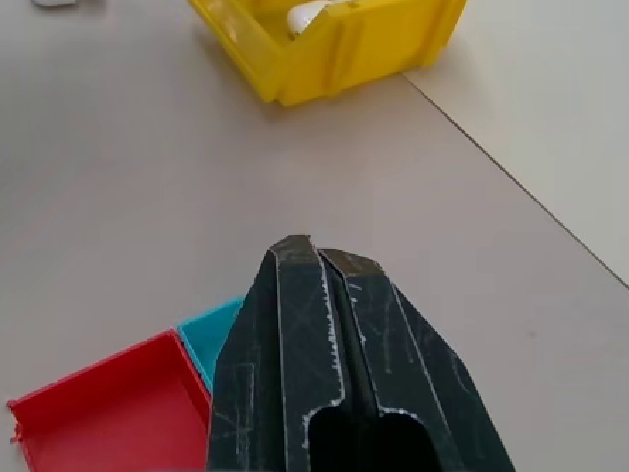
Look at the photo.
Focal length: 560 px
Looking at the point at 585,394 and the point at 375,307, the one further back is the point at 585,394.
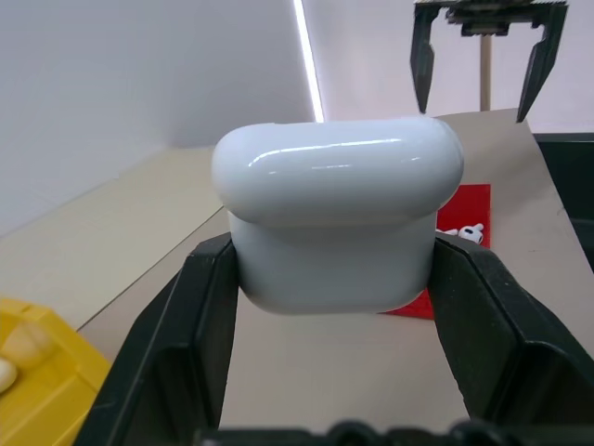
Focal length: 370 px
Looking at the point at 172,248 and the point at 351,216, the one further back is the point at 172,248.
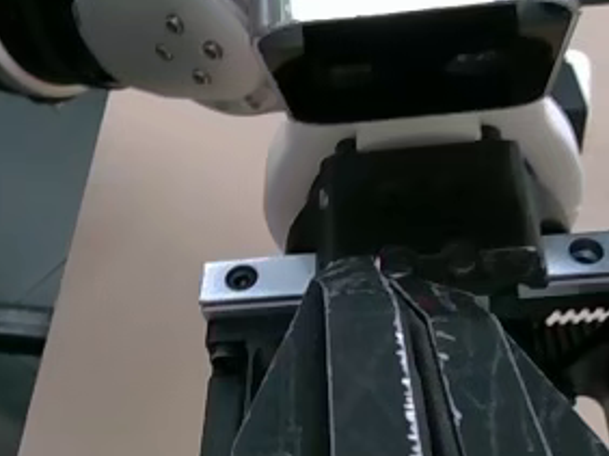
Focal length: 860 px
Looking at the point at 411,258 and the point at 217,234, the one further back is the point at 217,234.
